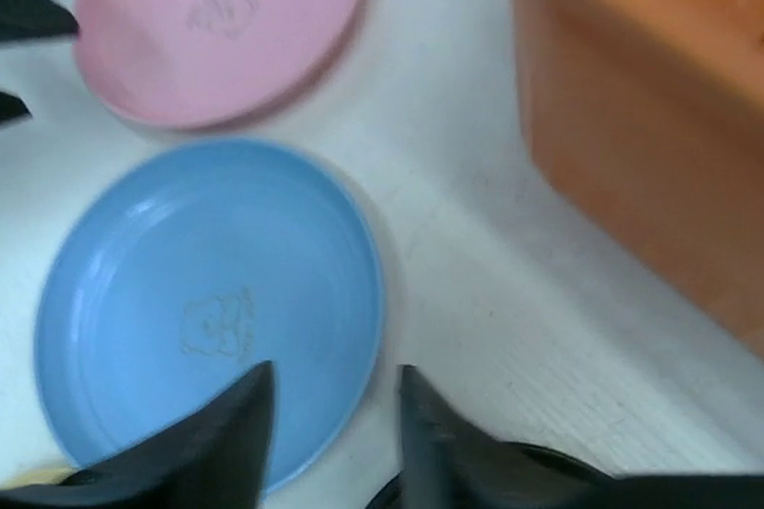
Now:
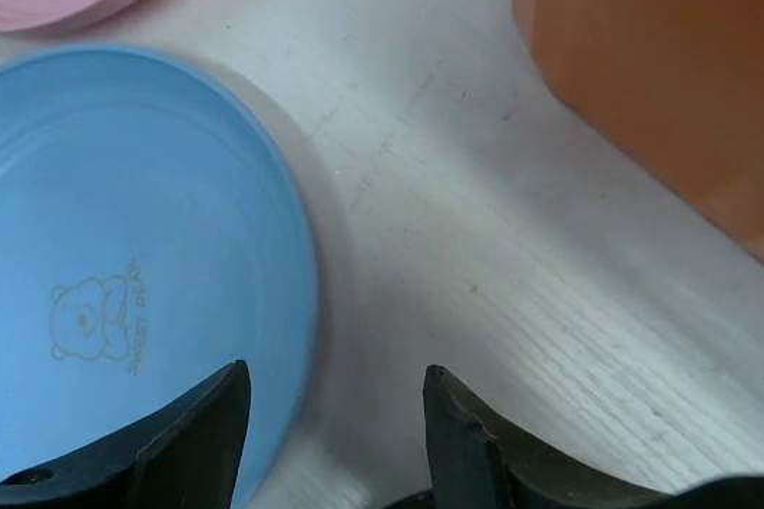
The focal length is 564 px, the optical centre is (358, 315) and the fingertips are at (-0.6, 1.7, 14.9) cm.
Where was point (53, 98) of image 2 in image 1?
[201, 171]
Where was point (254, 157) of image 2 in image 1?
[342, 217]
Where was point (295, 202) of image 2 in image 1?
[371, 248]
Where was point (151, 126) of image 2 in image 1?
[268, 193]
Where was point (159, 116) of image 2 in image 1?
[275, 187]
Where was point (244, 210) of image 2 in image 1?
[331, 254]
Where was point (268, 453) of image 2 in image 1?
[338, 425]
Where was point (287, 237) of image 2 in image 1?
[362, 272]
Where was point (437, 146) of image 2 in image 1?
[469, 216]
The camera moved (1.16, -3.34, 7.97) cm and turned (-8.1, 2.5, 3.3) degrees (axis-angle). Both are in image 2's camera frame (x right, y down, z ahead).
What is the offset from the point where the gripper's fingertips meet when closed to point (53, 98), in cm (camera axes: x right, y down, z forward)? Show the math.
Match in image 1: (201, 171)
Lens distortion: small
Without the rotation = (201, 171) rotated by (8.1, -2.5, -3.3) degrees = (155, 90)
Parallax in x = 155 - 53 = 102 px
Pixels from centre = 155 - 358 = -203 px
Depth = (focal length * move right - pixels from centre * move ahead) / parallax = (564 * 1.16 - (-203) * 7.97) / 102 = (654.24 - (-1617.91)) / 102 = 2272.15 / 102 = 22.3 cm
Right of the camera ≈ -12.2 cm
Down from the camera ≈ -8.7 cm
Offset = (right, down, depth) - fingertips = (-12.2, -8.7, 22.3) - (-0.6, 1.7, 14.9) = (-11.6, -10.4, 7.4) cm
Would closing now pinch that exact spot? no
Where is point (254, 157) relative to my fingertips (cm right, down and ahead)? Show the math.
Match in image 1: (342, 217)
Lens distortion: small
Without the rotation = (342, 217) rotated by (8.1, -2.5, -3.3) degrees = (308, 134)
Parallax in x = 308 - 254 = 54 px
Pixels from centre = 308 - 358 = -50 px
Depth = (focal length * move right - pixels from centre * move ahead) / parallax = (564 * 1.16 - (-50) * 7.97) / 54 = (654.24 - (-398.5)) / 54 = 1052.74 / 54 = 19.5 cm
Right of the camera = (x - centre x) * depth / focal length = (254 - 358) * 19.5 / 564 = -3.6 cm
Down from the camera = (y - centre y) * depth / focal length = (157 - 315) * 19.5 / 564 = -5.5 cm
Offset = (right, down, depth) - fingertips = (-3.6, -5.5, 19.5) - (-0.6, 1.7, 14.9) = (-3.0, -7.2, 4.6) cm
Would closing now pinch that exact spot? no
